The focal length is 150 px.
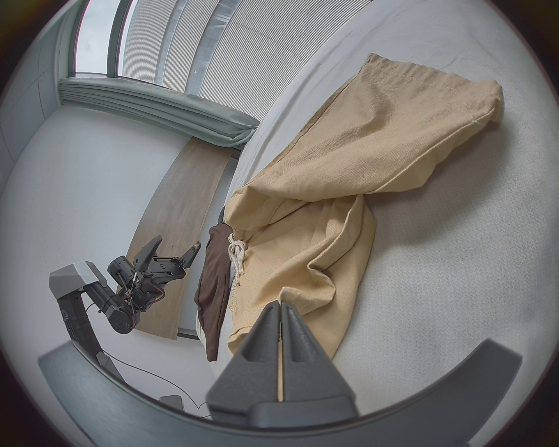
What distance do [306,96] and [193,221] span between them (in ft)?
2.929

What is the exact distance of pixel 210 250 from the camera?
19.70 inches

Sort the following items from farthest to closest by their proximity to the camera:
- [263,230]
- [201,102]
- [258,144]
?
[201,102]
[258,144]
[263,230]

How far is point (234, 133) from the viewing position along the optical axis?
108.8 centimetres

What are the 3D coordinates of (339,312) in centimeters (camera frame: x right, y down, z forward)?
(4.3, 6.3, 9.4)

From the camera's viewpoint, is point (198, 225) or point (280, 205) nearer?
point (280, 205)

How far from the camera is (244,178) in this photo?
577 mm

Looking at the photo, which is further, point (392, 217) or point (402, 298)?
point (392, 217)

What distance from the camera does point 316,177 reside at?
0.111 metres

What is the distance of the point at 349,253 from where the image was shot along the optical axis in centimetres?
10.6

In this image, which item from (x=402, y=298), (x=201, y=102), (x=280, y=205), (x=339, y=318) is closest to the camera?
(x=402, y=298)

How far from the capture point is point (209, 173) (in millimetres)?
1057

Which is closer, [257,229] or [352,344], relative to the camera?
[352,344]

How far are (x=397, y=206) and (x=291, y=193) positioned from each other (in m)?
0.086

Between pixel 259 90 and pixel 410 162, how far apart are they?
4.170ft

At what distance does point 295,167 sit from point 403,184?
9.4 cm

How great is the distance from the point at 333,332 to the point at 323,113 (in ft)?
1.009

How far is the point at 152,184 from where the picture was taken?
0.841m

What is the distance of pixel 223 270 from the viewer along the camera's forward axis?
0.364 metres

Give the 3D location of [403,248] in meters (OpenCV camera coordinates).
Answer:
(0.084, 0.016, 0.083)

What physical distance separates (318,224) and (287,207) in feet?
0.198

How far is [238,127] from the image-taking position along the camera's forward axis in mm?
1069

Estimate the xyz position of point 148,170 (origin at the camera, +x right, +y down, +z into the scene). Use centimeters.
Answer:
(-95.3, -39.1, 84.9)
